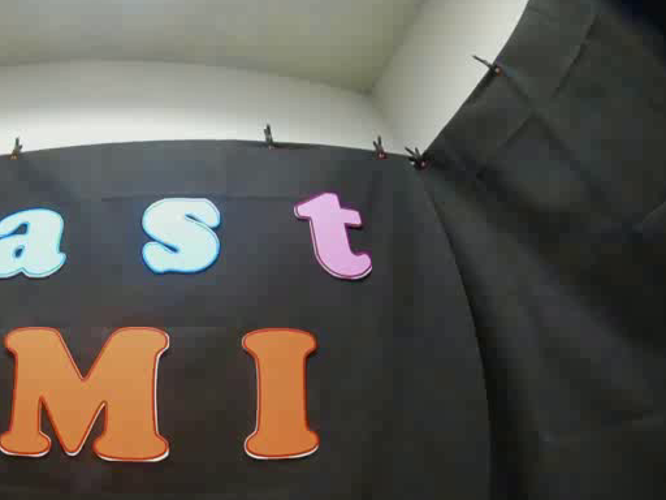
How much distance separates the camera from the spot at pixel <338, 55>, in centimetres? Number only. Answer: 247.1
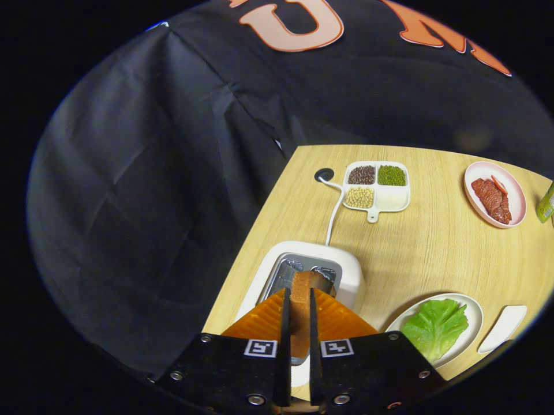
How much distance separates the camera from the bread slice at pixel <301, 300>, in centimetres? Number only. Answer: 11.6
